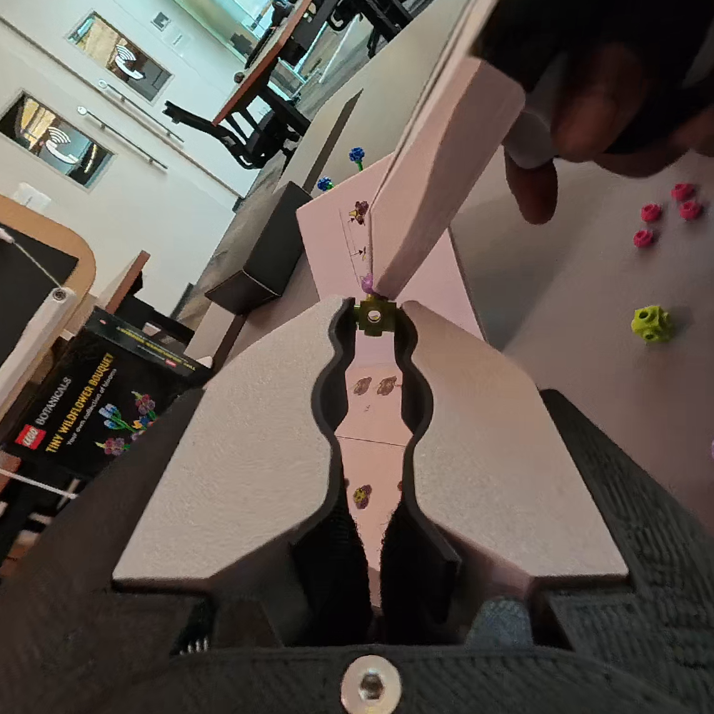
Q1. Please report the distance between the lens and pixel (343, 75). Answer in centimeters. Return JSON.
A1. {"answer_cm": 462.5}

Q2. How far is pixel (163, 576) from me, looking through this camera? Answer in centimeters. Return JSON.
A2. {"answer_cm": 6.6}

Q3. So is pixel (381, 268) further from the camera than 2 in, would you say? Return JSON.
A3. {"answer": true}

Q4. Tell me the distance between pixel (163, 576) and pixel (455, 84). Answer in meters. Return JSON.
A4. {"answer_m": 0.099}

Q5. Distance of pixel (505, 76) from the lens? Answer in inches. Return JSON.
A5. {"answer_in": 3.8}

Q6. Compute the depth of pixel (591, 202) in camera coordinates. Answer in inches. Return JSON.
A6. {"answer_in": 8.9}

